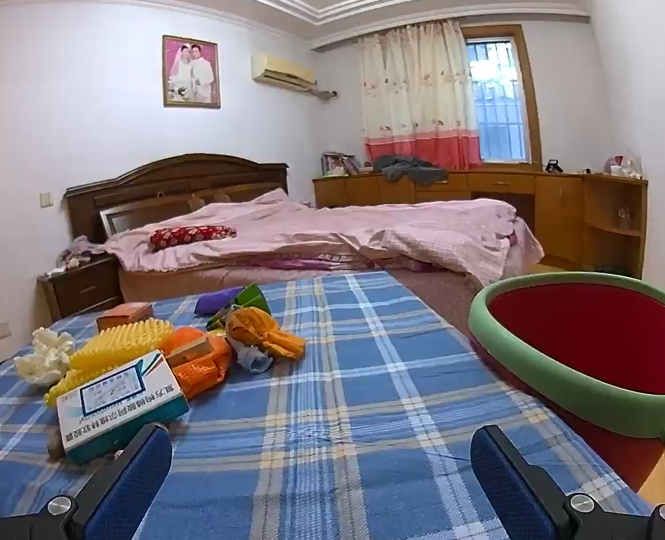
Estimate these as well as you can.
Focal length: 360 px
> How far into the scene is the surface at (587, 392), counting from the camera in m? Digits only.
0.16
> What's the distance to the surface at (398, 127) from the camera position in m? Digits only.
3.55
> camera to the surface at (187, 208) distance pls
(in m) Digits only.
2.44
